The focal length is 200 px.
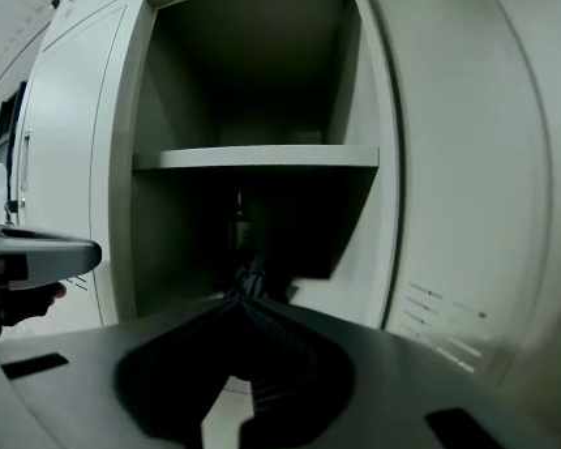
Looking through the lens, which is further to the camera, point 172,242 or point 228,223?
point 228,223

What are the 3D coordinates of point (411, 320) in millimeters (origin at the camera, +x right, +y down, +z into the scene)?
(98, 72, 132)

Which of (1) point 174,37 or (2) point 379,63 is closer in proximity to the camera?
(2) point 379,63

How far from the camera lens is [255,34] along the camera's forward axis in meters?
0.23

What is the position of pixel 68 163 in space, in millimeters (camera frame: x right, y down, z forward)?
(-248, -67, 145)

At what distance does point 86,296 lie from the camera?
0.17 m

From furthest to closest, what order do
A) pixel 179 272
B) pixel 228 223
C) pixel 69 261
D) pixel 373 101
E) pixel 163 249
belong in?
pixel 228 223 → pixel 179 272 → pixel 163 249 → pixel 373 101 → pixel 69 261

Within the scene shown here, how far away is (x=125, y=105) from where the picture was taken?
0.14 metres

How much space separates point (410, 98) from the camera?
12.1cm

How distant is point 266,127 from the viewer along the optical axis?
1.645 ft

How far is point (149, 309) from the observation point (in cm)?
21.4

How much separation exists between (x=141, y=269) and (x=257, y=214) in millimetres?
334

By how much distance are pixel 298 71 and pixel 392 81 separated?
1.014 feet

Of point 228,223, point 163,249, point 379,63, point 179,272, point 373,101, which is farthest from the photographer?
point 228,223

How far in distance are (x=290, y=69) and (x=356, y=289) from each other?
41.8cm

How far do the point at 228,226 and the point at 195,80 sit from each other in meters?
0.34

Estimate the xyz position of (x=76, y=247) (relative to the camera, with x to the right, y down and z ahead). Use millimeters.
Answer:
(-147, 22, 98)

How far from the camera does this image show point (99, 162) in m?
0.14

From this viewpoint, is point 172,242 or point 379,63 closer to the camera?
point 379,63

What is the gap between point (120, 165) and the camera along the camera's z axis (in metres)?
0.15

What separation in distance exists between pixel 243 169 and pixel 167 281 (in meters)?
0.21

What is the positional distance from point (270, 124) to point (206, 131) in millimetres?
184

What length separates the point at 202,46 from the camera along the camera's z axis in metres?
0.24
